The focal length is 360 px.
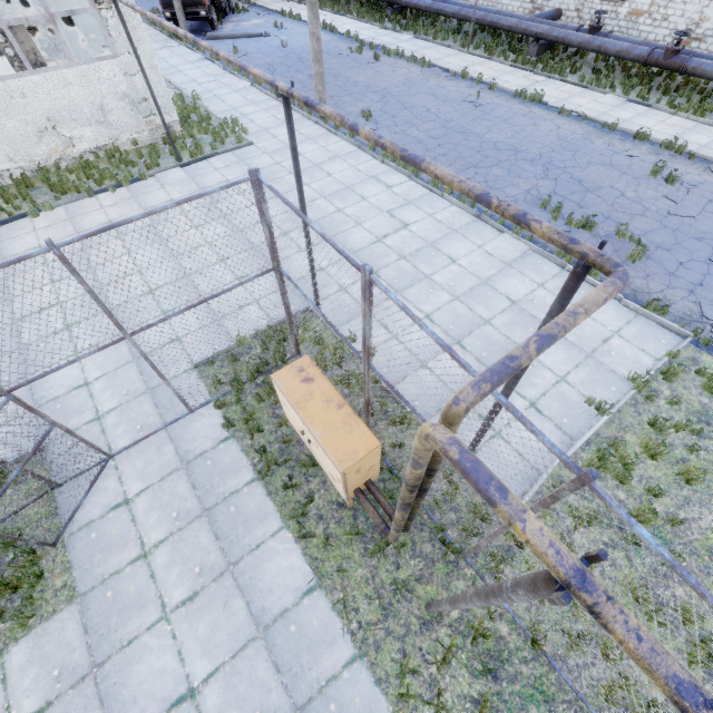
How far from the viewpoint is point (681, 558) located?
545cm

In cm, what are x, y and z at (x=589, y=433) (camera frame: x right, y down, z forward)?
(427, 142, 652)

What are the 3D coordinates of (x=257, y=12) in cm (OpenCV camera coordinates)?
(-771, -2689, 2789)

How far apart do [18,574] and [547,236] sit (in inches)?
334

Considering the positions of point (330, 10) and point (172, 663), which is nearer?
point (172, 663)

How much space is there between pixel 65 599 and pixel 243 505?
2761mm

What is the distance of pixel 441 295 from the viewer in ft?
29.3

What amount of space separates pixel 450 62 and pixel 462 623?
2499 cm

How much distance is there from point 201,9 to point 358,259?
25.5 metres

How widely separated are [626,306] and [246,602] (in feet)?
32.7

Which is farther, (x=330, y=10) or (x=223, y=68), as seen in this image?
(x=330, y=10)

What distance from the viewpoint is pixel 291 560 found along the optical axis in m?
5.55

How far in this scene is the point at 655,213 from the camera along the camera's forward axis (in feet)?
35.4

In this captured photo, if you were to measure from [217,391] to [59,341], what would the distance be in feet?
14.1

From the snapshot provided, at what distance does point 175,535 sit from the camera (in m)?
5.80

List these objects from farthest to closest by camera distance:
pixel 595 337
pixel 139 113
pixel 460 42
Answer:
pixel 460 42 → pixel 139 113 → pixel 595 337

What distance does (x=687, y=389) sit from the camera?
7.18 meters

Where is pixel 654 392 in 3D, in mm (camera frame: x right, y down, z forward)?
(5982, 727, 7156)

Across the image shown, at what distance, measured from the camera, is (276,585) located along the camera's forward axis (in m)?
5.36

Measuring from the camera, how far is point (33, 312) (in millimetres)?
8867

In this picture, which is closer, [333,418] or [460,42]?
[333,418]

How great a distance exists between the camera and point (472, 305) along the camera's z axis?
8.70 m

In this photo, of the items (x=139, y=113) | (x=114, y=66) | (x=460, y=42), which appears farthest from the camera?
(x=460, y=42)
